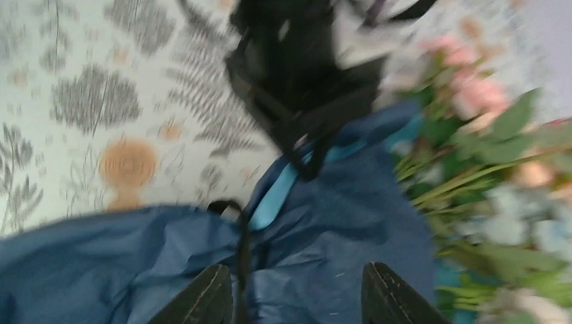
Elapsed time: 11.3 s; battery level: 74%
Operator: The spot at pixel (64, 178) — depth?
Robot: The depth is 0.253 m.
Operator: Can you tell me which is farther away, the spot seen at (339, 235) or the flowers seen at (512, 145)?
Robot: Farther: the flowers
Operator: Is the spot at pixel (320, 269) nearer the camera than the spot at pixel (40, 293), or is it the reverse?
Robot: Going with the spot at pixel (40, 293).
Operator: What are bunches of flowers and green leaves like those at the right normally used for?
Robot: Decoration or gifts
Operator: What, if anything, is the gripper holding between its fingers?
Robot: Nothing is gripped
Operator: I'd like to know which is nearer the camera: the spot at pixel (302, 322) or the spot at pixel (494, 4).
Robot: I'd say the spot at pixel (302, 322).
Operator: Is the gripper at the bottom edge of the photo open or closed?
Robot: The gripper is open.
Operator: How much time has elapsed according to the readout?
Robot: The elapsed time is 11.3 s.
